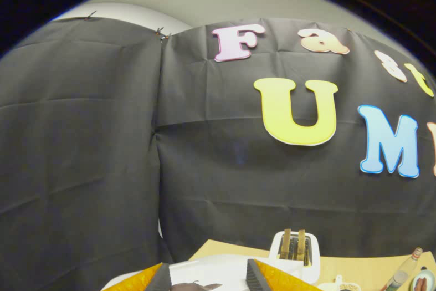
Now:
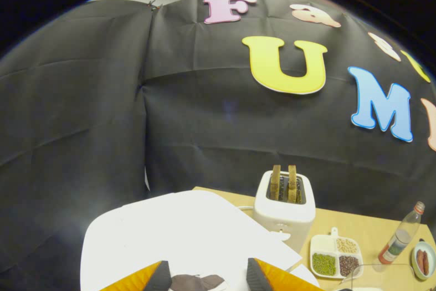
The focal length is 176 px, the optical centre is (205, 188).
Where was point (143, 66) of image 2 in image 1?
[155, 111]
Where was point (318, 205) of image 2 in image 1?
[324, 254]
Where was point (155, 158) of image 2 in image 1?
[169, 207]
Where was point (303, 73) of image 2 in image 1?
[315, 121]
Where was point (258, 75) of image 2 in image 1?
[271, 127]
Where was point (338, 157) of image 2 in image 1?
[347, 206]
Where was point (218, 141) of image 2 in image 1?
[231, 194]
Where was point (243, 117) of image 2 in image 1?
[255, 171]
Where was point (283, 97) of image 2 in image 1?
[294, 148]
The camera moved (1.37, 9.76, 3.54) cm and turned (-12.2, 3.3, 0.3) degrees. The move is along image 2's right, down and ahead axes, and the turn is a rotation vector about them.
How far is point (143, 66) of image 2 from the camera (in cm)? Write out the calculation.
Match in image 1: (155, 111)
Lens distortion: too large to triangulate
Estimated depth ≈ 65.4 cm
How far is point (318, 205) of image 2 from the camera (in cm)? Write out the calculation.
Match in image 1: (324, 254)
Lens distortion: too large to triangulate
Estimated depth ≈ 67.2 cm
